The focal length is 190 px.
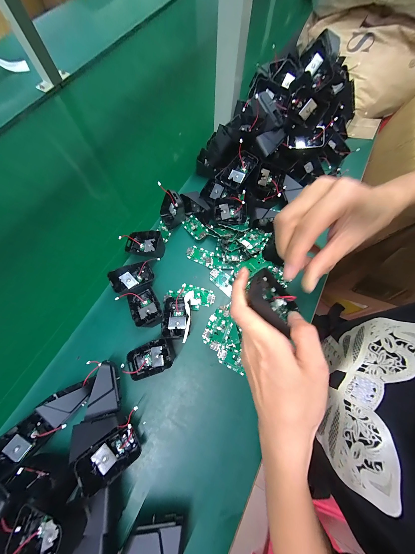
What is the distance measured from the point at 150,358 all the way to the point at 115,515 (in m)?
0.18

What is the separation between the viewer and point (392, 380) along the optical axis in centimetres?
19.1

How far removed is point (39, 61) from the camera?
51.2 centimetres

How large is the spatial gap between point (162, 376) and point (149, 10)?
1.62 m

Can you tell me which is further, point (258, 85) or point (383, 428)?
point (258, 85)

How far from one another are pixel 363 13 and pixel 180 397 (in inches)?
35.77

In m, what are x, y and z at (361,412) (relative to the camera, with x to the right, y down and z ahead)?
(0.153, 0.134, 0.190)

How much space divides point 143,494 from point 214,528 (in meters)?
0.10

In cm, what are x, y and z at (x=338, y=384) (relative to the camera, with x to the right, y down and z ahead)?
(15.1, 12.4, 22.2)

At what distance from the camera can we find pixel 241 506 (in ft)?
0.79

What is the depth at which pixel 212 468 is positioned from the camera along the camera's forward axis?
25.9 centimetres

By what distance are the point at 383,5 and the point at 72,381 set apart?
963 mm

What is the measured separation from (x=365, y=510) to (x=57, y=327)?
524 millimetres

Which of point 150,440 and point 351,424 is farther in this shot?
point 150,440

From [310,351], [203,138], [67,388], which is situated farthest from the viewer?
[203,138]

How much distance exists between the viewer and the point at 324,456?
0.685 feet

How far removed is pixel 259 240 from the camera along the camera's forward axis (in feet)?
1.18

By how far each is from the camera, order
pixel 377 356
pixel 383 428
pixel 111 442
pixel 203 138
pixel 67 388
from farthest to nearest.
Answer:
pixel 203 138 → pixel 67 388 → pixel 111 442 → pixel 377 356 → pixel 383 428

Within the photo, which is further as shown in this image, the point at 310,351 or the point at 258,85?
the point at 258,85

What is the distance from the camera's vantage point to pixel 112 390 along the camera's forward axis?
0.873 feet

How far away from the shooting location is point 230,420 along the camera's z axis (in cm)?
27.7

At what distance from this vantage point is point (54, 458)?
261 millimetres

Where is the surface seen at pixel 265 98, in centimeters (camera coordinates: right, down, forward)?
(10.4, -32.0, 34.3)
